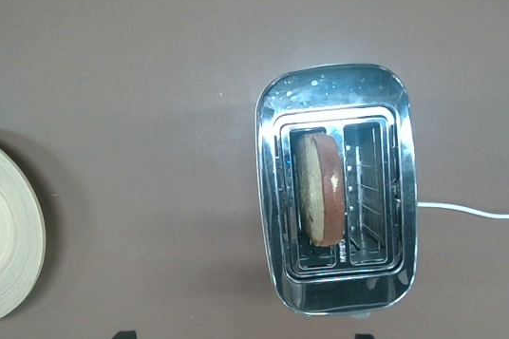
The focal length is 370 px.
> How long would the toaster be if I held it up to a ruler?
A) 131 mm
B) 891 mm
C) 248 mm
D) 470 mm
C)
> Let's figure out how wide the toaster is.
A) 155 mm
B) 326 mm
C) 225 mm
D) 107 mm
A)
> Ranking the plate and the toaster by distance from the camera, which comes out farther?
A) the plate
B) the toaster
A)
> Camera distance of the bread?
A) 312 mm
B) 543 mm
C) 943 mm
A)
